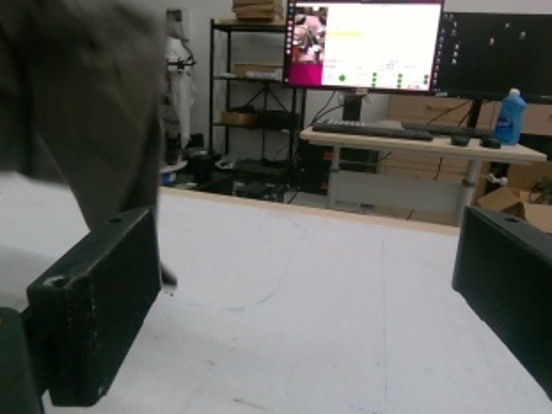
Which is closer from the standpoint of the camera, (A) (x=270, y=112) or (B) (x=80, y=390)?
(B) (x=80, y=390)

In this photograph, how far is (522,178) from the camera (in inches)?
84.00

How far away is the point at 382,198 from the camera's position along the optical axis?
5.698 ft

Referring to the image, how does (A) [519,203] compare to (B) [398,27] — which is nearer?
(B) [398,27]

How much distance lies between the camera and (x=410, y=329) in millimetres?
229

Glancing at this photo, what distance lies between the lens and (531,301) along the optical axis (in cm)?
7.7

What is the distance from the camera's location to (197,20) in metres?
3.225

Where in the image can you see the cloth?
(22, 107)

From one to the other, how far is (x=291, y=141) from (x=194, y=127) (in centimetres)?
98.7

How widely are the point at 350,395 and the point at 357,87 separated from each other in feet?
5.004

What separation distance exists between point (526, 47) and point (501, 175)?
836 millimetres

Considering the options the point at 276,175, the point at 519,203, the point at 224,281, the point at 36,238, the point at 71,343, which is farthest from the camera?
the point at 276,175

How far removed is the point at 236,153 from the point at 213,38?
0.943m

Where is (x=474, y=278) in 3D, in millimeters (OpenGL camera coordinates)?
(50, -18, -96)

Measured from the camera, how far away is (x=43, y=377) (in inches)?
2.45

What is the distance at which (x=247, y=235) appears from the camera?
351 mm

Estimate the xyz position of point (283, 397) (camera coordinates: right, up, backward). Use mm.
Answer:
(3, -86, -174)

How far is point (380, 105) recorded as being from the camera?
2621mm
